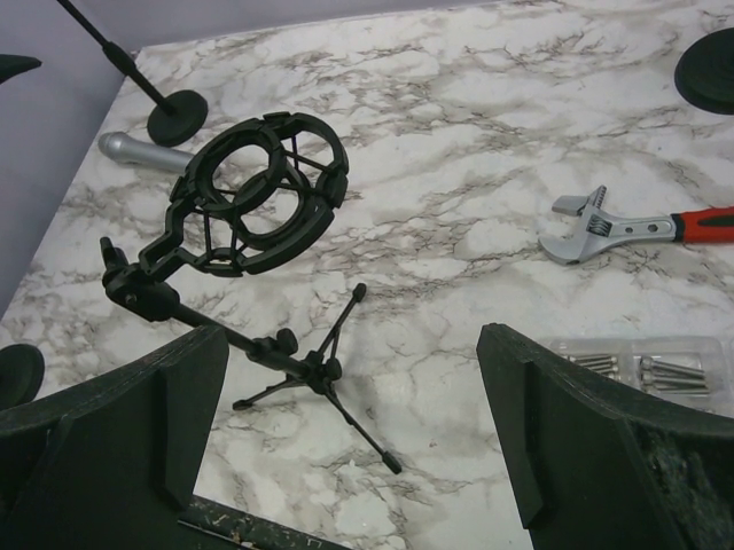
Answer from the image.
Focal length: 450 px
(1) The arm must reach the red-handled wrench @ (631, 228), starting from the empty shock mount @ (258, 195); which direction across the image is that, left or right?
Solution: right
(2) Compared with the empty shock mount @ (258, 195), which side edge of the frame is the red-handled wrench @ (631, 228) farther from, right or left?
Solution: left
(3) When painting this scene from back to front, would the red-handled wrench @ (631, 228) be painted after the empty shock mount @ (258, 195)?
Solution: no
